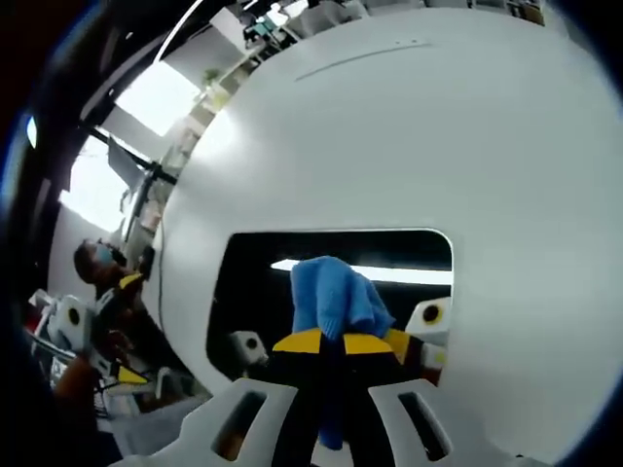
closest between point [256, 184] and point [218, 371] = point [218, 371]
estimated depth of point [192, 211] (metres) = 0.349
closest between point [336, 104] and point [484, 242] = point [484, 242]
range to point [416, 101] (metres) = 0.171
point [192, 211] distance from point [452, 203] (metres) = 0.419
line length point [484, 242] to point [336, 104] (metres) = 0.243
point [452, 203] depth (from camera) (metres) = 0.124
